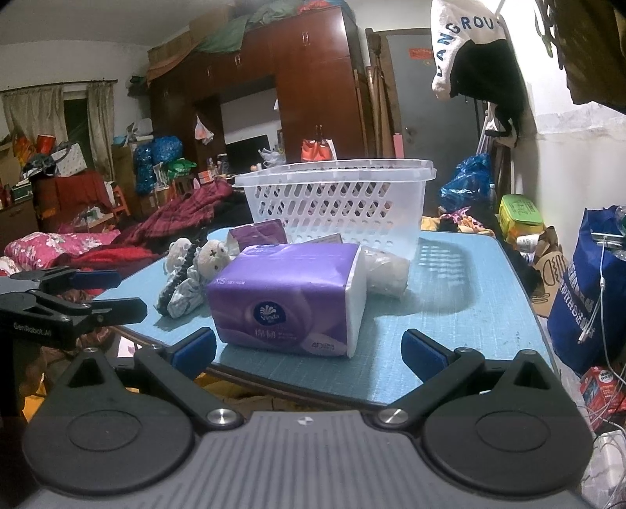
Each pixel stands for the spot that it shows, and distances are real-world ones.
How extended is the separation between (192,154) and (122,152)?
41.17 inches

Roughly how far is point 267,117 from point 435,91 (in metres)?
2.430

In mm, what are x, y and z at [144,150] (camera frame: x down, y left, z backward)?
(-1356, 2002, -2950)

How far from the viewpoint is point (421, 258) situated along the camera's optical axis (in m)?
0.393

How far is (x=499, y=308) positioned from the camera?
0.833 feet

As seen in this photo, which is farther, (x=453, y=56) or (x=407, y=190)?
(x=453, y=56)

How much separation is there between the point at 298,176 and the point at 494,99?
4.117 ft

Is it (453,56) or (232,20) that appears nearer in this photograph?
(453,56)

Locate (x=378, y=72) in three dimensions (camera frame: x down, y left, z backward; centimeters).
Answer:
(-193.1, -70.1, -247.2)

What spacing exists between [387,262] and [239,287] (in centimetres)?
15.1

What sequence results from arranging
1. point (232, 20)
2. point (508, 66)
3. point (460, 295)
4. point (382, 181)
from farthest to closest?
point (232, 20) → point (508, 66) → point (382, 181) → point (460, 295)

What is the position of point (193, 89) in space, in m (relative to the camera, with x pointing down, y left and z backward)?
(-2.031, 1.375, -2.799)

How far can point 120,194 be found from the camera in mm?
3092

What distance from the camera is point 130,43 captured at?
2763 millimetres

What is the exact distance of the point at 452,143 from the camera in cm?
237.7

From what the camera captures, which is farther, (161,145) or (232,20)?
(161,145)

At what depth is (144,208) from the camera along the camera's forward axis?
10.350 ft

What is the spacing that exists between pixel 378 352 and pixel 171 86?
3.911 m

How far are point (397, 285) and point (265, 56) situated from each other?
2989mm

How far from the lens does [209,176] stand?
3175 mm

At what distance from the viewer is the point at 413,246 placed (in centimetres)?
37.1

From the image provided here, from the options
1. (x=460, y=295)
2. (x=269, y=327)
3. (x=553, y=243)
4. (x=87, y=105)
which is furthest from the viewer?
(x=87, y=105)

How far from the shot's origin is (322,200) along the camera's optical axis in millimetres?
371
